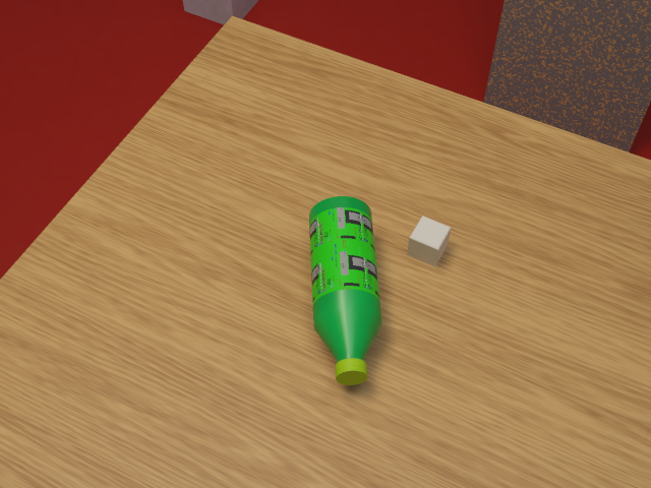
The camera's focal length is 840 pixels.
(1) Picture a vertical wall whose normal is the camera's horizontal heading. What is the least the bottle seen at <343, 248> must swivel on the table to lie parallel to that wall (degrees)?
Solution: 87 degrees.
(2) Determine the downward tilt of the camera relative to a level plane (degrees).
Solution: 54 degrees.
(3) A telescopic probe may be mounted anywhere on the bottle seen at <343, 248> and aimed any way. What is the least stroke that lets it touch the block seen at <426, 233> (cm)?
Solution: 3.7 cm.
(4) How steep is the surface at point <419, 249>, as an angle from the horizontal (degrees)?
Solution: 90 degrees.
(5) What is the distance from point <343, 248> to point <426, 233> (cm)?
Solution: 10.5 cm.
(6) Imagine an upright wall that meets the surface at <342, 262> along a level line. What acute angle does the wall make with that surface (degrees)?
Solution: 85 degrees.
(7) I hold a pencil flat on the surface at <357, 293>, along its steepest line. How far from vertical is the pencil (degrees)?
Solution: 73 degrees.
